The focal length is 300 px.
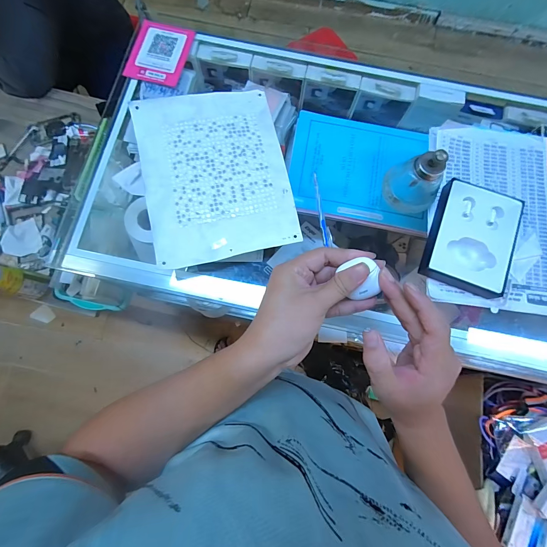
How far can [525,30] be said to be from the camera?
1787 millimetres

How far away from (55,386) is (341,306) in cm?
161.5

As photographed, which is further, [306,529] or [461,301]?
[461,301]

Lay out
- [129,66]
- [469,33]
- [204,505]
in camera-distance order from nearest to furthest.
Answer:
[204,505] → [129,66] → [469,33]

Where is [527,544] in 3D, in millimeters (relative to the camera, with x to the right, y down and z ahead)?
(628, 670, 734)

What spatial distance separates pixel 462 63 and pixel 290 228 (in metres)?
2.232

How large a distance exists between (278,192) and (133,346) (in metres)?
1.335

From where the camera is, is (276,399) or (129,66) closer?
(276,399)

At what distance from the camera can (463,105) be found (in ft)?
1.749

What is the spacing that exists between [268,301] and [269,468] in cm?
14.1

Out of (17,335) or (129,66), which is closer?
(129,66)

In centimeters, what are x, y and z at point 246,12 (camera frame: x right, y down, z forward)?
(-16.7, -160.7, 182.5)

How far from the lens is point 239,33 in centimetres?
181.0

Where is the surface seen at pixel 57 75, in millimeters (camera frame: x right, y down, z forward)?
(-642, -590, 883)

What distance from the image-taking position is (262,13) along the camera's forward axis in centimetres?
182.3

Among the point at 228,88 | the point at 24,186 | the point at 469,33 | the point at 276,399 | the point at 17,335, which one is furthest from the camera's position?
the point at 469,33

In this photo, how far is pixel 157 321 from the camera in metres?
1.471

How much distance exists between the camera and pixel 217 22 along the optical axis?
1.798 m

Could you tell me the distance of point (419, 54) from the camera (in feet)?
6.177

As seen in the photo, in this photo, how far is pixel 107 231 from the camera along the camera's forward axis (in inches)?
25.60

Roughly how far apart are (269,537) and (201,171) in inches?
16.23

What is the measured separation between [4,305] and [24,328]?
133 millimetres

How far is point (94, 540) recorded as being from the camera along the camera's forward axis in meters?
0.167
